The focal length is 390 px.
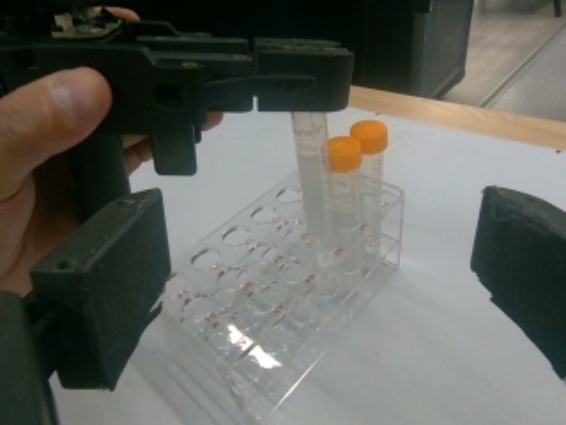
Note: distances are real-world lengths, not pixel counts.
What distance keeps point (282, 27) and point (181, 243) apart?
1233mm

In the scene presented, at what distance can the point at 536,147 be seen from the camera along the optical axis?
374 millimetres

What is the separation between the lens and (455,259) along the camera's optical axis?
284 mm

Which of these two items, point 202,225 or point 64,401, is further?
point 202,225

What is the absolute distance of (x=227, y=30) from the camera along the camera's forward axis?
132.3cm

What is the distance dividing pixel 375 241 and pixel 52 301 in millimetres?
210

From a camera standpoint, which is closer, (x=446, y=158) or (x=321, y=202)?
(x=321, y=202)

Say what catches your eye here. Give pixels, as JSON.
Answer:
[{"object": "clear rack", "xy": [273, 293]}]

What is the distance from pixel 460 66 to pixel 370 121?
2001 mm

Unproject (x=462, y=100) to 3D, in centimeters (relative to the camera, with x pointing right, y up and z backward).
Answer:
(92.6, 57.9, -195.1)

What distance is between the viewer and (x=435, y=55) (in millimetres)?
1649

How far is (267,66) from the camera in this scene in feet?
0.47

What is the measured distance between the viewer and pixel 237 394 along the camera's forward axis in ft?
0.60

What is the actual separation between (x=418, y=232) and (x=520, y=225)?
235 mm

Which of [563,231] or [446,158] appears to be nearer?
[563,231]

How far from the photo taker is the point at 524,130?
43.6 centimetres

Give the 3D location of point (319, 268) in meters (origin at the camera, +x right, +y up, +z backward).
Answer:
(0.020, -0.030, -0.207)

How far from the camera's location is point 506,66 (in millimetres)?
2207
